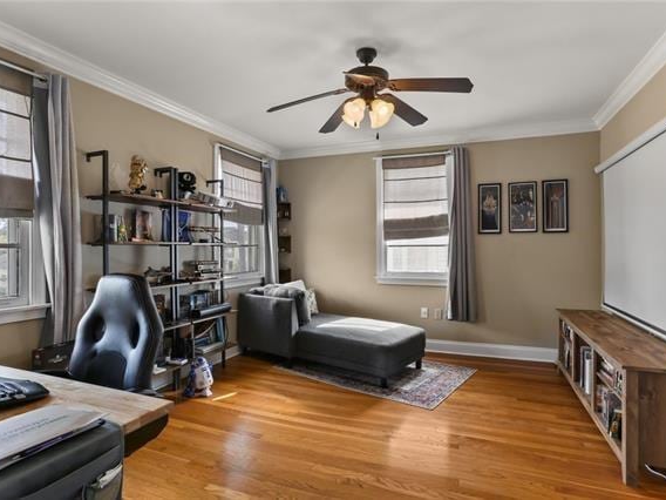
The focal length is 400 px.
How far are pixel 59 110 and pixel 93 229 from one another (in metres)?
0.84

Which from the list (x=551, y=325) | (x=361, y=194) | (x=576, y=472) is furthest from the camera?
(x=361, y=194)

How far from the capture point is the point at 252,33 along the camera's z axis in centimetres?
245

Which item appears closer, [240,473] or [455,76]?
[240,473]

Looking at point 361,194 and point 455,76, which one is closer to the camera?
point 455,76

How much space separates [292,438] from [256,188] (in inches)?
123

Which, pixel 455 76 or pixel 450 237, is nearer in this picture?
pixel 455 76

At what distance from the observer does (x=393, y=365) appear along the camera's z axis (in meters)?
3.49

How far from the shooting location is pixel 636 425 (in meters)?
2.07

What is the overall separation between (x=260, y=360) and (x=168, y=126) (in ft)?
8.20

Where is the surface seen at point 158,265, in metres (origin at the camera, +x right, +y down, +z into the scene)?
(-1.53, 0.14, 3.59)

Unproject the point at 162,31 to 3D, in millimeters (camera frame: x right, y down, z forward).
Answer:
(-1021, -1311, 2440)

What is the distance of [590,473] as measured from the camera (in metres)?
2.18

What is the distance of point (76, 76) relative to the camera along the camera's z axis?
2879mm

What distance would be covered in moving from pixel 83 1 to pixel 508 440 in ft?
11.7

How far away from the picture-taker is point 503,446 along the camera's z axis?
8.13 ft

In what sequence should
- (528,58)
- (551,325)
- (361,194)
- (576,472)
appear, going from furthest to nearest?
(361,194)
(551,325)
(528,58)
(576,472)

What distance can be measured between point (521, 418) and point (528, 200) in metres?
2.34

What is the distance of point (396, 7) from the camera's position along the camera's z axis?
7.08ft

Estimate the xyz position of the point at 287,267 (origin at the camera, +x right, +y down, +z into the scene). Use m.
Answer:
(-0.60, 0.23, 5.41)

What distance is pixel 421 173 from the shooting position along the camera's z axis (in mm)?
4702

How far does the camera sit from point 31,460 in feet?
2.71

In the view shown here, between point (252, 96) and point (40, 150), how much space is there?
5.26 feet
